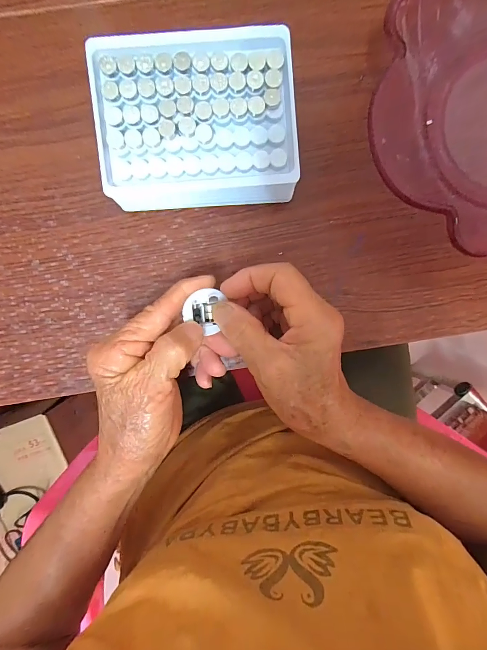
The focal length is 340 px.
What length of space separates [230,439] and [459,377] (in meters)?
0.815

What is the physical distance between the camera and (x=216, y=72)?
0.708 ft

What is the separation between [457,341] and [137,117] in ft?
3.081

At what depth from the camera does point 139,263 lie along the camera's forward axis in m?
0.268

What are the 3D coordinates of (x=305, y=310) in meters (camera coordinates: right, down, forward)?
(0.035, -0.008, 0.190)

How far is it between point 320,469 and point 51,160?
0.322m

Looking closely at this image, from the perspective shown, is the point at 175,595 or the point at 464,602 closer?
the point at 464,602

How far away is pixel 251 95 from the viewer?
0.717 feet

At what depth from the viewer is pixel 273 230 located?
0.875ft

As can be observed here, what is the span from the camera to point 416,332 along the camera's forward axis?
28.3cm

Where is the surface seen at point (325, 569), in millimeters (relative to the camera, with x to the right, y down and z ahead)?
(48, 142, 195)

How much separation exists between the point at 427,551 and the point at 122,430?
0.193 meters

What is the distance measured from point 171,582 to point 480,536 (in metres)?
0.211

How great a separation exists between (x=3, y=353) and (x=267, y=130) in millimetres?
262

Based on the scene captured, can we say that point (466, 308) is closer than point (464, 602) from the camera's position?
No

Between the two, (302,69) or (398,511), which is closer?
(398,511)

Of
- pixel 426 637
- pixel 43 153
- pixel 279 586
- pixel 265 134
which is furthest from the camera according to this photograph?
pixel 43 153

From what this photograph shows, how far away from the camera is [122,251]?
10.52 inches

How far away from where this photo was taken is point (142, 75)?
21.5 cm

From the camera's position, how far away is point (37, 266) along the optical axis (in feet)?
0.874

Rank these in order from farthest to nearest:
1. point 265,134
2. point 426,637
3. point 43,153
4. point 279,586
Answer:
point 43,153, point 265,134, point 279,586, point 426,637

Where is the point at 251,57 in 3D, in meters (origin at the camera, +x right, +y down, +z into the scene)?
(0.005, -0.171, 0.215)

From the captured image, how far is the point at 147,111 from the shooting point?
0.218m
